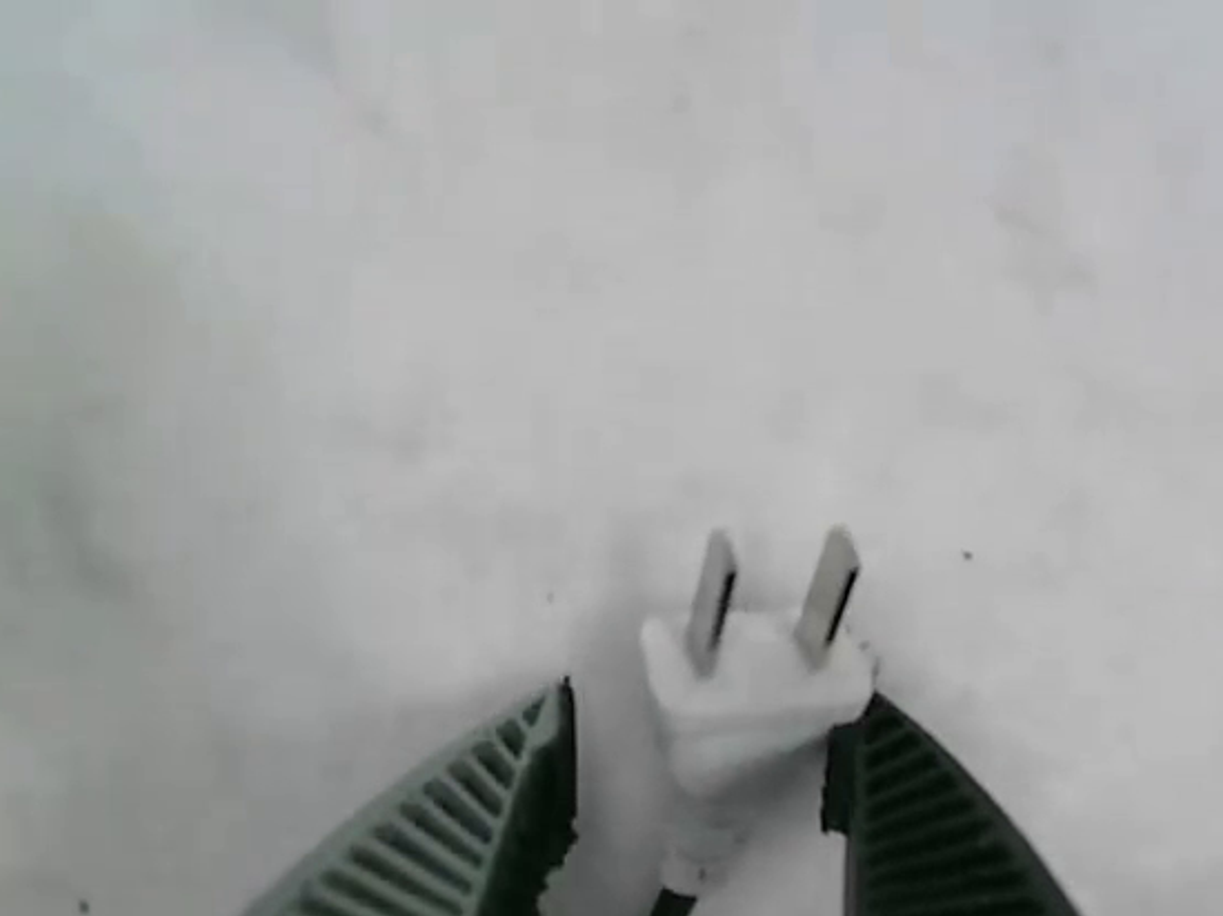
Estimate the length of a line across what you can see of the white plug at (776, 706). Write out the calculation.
True size ≈ 2.2 cm
Edges: (659, 717), (867, 698)
Size in the image = sqrt((867 - 659)^2 + (717 - 698)^2) = 209 px
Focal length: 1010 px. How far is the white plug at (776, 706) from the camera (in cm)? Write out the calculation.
Depth = focal length * true size / size in the image = 1010 * 2.2 / 209 = 10.6 cm
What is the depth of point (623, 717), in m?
0.140
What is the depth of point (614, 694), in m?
0.139
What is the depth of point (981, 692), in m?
0.137
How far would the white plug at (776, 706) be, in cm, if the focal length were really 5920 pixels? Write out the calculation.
Depth = focal length * true size / size in the image = 5920 * 2.2 / 209 = 62.3 cm
